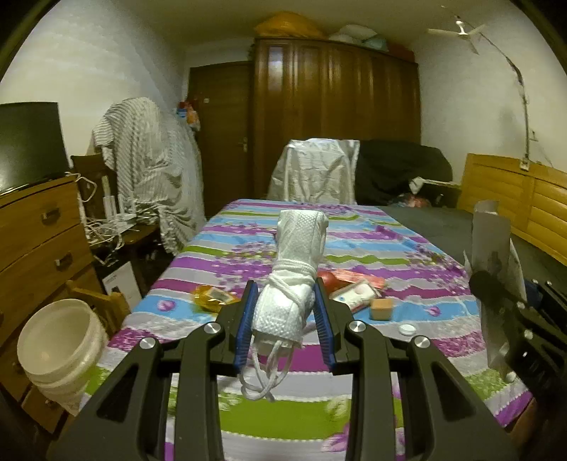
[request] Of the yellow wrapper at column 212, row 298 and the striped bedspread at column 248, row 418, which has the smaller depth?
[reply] Pretty sure it's the striped bedspread.
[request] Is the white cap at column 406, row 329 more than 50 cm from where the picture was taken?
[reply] no
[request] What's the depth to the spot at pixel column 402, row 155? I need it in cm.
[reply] 168.8 cm from the camera.
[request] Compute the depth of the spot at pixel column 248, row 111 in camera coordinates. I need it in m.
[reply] Somewhere near 2.317 m.
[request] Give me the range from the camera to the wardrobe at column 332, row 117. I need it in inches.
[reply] 76.3 in from the camera.
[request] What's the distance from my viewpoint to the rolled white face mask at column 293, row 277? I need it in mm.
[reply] It's 106 mm away.
